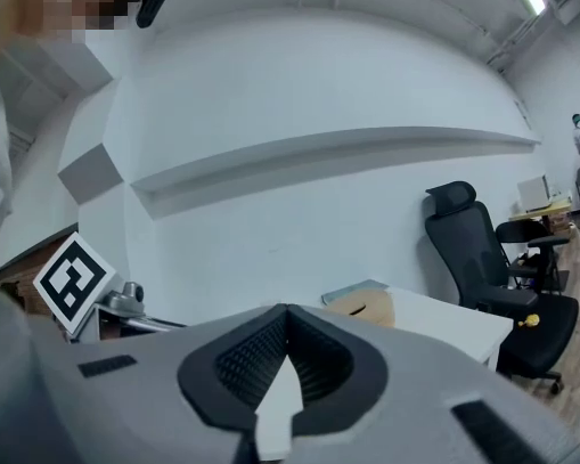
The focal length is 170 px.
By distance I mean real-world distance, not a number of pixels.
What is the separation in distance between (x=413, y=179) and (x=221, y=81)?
122.3cm

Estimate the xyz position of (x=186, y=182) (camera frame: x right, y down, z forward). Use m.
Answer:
(-0.540, -0.250, 0.786)

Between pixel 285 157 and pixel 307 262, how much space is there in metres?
0.53

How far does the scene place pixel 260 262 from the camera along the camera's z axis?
2.548 feet

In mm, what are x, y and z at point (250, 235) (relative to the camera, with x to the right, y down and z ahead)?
(-185, 17, 785)

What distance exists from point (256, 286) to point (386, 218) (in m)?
0.74

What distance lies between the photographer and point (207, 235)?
0.77m

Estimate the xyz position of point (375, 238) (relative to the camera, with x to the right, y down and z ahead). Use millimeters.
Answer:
(432, 38, 822)

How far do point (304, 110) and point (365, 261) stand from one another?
0.79 metres

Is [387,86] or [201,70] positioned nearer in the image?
[201,70]

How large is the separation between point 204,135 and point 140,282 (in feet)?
2.33

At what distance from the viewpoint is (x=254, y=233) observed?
31.00 inches

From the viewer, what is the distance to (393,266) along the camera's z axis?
0.81m

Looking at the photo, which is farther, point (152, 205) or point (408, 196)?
point (408, 196)

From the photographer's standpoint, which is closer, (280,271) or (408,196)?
(280,271)

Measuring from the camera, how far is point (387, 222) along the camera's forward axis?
836mm

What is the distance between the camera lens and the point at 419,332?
35.2cm

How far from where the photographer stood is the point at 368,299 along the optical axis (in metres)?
0.44

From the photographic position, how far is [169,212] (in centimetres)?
76.8

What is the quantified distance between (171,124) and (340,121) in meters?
0.82

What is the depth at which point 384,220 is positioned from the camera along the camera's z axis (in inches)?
32.89
